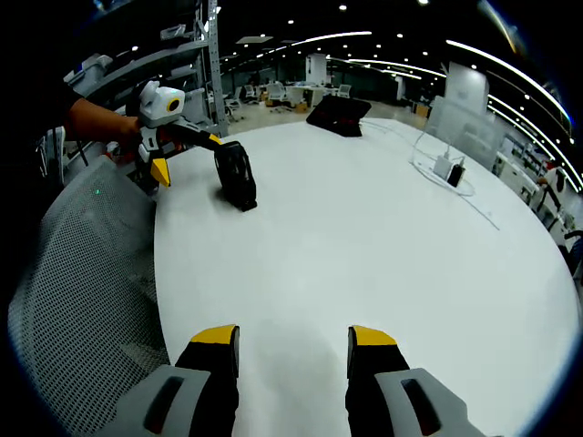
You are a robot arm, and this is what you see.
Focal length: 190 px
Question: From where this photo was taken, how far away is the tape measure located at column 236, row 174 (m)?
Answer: It's roughly 0.267 m from the lens.

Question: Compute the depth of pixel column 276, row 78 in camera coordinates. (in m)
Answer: It's about 4.016 m away.

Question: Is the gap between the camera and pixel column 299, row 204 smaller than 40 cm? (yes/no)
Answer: Yes.

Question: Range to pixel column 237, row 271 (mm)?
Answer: It's about 193 mm away.

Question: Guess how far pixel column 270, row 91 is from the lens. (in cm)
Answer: Around 350.6 cm.

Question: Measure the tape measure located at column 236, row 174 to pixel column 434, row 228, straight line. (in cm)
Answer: approx 30.3 cm

